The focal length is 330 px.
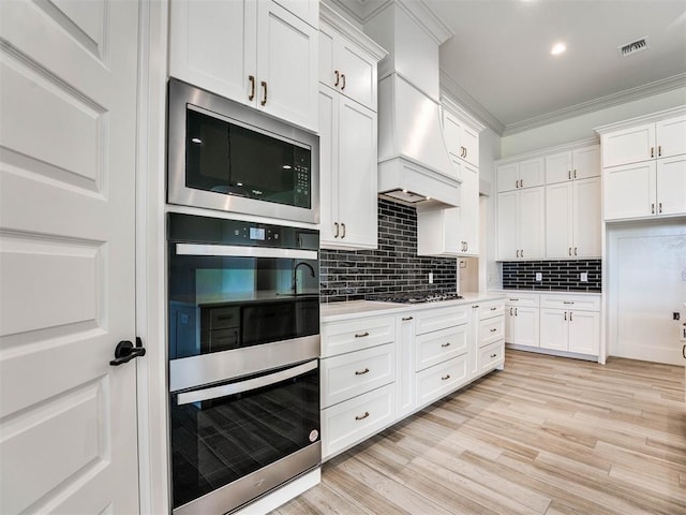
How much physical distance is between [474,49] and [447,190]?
64.2 inches

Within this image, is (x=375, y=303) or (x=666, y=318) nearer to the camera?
(x=375, y=303)

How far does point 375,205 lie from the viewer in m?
2.53

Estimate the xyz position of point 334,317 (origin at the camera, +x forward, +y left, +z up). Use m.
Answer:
(1.90, 0.05, -0.34)

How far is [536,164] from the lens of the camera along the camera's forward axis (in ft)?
15.4

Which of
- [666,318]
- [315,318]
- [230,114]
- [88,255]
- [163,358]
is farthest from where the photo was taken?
[666,318]

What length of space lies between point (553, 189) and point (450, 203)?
7.84 ft

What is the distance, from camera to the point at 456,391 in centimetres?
312

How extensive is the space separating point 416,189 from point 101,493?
2.47m

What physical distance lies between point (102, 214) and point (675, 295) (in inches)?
219

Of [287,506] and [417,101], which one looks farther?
[417,101]

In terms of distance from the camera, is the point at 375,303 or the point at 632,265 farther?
the point at 632,265

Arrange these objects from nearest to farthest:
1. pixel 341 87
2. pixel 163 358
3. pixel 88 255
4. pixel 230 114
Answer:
1. pixel 88 255
2. pixel 163 358
3. pixel 230 114
4. pixel 341 87

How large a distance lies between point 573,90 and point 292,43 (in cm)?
412

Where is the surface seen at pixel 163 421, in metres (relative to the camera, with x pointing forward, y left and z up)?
(1.17, 0.63, -0.57)

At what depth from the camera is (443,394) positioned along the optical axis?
9.04 feet

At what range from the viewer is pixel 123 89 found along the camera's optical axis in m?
1.03

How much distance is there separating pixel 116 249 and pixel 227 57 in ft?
3.11

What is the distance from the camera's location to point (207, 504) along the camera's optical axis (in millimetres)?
1324

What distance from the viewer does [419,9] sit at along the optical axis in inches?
113

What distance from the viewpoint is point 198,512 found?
1.29 meters

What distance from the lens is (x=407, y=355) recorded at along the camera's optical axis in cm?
240

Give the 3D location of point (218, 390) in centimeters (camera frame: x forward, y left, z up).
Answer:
(132, 49, -52)
